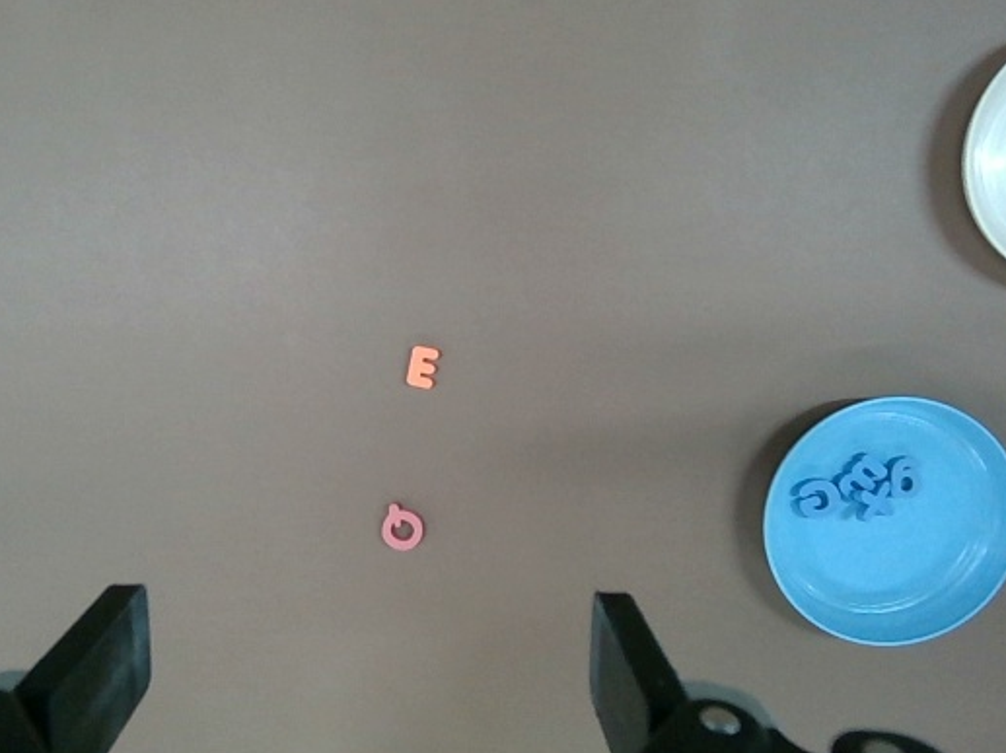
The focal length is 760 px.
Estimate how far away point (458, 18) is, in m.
0.576
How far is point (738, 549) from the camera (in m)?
0.607
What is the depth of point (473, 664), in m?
0.622
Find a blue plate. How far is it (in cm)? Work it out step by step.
Pixel: (894, 501)
Endpoints: (894, 397), (894, 645)
Apparent span = 645 - 397 = 248 px
True span ≈ 19.7 cm
Depth = focal length × true span / apparent span = 760 × 19.7 / 248 = 60.4 cm
